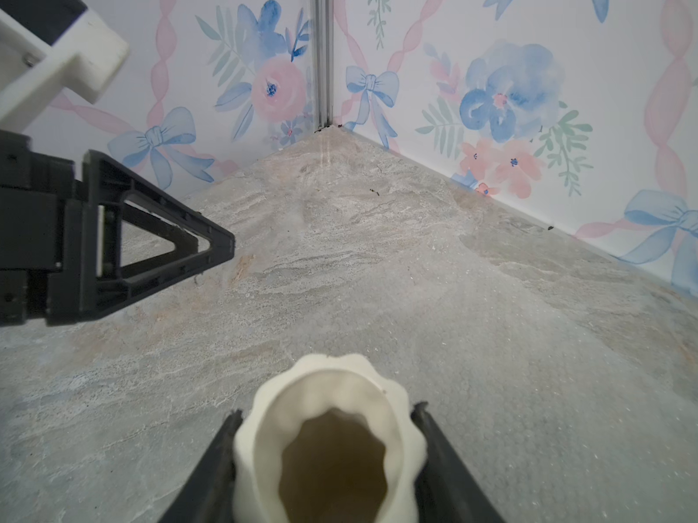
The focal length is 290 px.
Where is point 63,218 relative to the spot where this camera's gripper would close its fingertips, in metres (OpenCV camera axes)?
(-0.112, -0.067, 0.019)

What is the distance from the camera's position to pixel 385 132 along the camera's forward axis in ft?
2.169

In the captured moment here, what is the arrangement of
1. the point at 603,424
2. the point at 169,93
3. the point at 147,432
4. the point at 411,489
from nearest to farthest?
1. the point at 411,489
2. the point at 147,432
3. the point at 603,424
4. the point at 169,93

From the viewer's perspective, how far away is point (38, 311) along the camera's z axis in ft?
0.365

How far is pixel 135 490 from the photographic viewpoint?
253mm

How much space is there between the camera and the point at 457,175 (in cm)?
59.5

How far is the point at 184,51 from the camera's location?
0.477m

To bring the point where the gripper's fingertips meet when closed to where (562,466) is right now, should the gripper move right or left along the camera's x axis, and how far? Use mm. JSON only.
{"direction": "right", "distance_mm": 203}

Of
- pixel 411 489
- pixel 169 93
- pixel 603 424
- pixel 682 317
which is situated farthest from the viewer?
pixel 169 93

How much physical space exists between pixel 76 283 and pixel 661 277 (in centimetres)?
67.6

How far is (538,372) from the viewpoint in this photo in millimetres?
340

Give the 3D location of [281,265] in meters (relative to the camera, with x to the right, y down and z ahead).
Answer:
(-0.098, 0.005, 0.424)

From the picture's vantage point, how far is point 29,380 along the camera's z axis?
1.005 feet

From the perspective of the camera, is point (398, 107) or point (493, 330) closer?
point (493, 330)

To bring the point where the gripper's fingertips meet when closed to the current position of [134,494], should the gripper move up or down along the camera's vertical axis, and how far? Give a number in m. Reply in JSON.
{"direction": "down", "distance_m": 0.136}

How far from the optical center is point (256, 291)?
1.286 ft

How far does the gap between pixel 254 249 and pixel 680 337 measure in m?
0.589

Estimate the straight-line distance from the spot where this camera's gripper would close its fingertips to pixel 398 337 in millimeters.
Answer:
274

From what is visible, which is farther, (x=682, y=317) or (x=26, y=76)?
(x=682, y=317)

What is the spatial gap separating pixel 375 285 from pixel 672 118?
1.385 ft

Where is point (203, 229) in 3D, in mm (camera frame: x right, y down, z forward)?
(-82, -17, 166)

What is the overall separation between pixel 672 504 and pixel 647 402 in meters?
0.093

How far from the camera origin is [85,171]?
11.9 centimetres

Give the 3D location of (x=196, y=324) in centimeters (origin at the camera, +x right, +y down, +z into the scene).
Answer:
(-18.5, 7.1, 35.7)

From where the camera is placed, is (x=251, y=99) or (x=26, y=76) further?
(x=251, y=99)

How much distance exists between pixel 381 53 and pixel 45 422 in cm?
70.6

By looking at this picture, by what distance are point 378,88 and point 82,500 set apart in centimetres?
71.2
